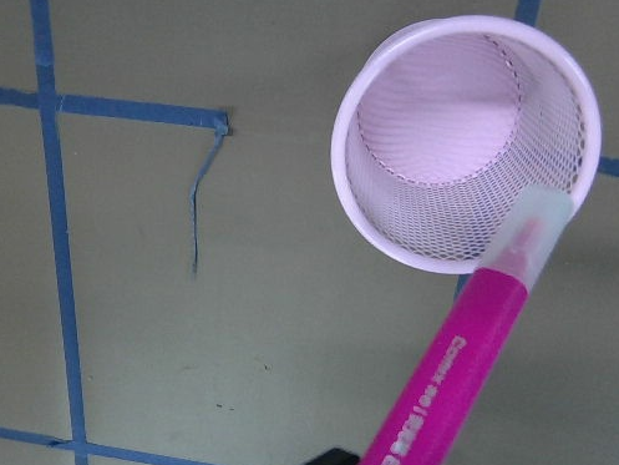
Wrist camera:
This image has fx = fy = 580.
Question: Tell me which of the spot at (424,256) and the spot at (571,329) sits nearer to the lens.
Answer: The spot at (424,256).

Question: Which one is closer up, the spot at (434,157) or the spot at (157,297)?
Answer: The spot at (434,157).

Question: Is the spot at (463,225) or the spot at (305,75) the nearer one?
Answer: The spot at (463,225).

